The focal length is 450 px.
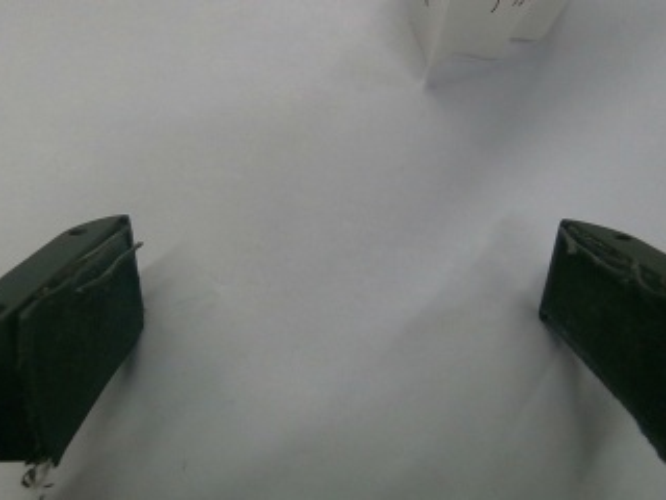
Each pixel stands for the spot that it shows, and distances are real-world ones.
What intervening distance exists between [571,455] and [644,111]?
3.79 inches

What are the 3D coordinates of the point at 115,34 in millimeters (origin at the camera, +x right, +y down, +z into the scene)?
(-64, -63, 129)

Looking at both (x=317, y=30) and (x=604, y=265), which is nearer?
(x=604, y=265)

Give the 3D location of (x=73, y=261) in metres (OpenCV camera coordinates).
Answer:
(-0.041, 0.002, 0.069)

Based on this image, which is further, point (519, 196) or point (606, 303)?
point (519, 196)

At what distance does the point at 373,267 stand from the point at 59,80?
0.330 feet

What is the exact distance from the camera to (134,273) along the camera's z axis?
8.4cm

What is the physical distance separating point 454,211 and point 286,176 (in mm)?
42

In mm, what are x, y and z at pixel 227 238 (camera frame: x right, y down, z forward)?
(-25, -3, 104)

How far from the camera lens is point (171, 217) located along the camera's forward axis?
106 millimetres

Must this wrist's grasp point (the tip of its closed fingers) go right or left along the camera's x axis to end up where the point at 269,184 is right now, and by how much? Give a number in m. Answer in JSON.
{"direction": "left", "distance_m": 0.020}

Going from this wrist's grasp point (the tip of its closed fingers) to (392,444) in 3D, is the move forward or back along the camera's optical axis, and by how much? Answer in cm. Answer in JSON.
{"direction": "back", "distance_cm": 2.4}

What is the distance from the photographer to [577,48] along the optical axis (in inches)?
5.41

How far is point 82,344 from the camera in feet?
0.22

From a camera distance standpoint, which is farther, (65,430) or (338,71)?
(338,71)

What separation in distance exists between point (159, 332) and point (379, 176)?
0.06 meters

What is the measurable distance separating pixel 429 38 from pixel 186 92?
0.07 meters

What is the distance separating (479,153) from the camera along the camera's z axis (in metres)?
0.12

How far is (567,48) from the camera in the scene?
0.14m

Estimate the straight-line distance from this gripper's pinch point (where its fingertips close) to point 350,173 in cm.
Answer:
2.1

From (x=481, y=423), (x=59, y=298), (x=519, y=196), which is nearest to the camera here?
(x=59, y=298)

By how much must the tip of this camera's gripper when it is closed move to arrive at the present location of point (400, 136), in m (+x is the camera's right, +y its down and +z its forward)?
(0.013, -0.032, 0.008)

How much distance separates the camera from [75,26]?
0.13 metres

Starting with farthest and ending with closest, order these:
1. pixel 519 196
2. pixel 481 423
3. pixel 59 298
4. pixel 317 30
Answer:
pixel 317 30 > pixel 519 196 > pixel 481 423 > pixel 59 298

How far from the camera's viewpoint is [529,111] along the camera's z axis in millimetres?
126

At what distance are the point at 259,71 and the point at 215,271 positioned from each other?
6.1 centimetres

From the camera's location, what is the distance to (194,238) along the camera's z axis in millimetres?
104
